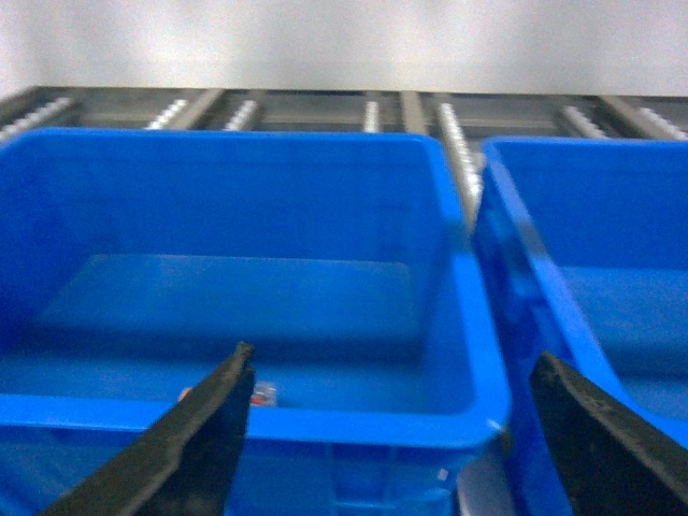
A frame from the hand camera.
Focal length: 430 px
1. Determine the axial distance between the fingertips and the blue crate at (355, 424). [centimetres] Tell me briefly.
Around 4.9 cm forward.
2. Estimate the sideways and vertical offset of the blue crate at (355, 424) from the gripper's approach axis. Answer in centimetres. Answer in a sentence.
To line the gripper up with the blue crate at (355, 424) in its own frame, it should move 0.8 cm to the left and 7.9 cm down.
